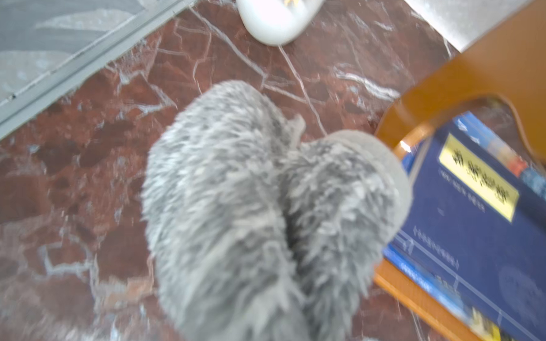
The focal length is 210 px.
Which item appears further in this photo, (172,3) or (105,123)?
(172,3)

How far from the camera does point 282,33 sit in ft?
0.681

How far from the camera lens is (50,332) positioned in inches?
5.43

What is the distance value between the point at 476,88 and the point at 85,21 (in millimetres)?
344

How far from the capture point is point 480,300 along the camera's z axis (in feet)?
0.543

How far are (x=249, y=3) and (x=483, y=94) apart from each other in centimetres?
19.6

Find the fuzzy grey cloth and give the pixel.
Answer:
(266,210)

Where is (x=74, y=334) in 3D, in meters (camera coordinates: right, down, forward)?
(-0.128, 0.099, 0.140)

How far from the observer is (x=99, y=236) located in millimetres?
155

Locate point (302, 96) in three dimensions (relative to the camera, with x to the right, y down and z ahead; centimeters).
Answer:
(3.4, -7.8, 22.8)

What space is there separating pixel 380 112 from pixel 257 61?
159mm

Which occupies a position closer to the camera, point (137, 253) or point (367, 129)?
point (137, 253)

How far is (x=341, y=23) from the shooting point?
10.71 inches

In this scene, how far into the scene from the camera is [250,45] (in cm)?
22.6

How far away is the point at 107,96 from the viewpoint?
0.179m

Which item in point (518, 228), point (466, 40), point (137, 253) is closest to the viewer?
point (137, 253)

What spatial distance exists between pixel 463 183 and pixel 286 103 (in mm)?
182

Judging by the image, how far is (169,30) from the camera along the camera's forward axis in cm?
20.8
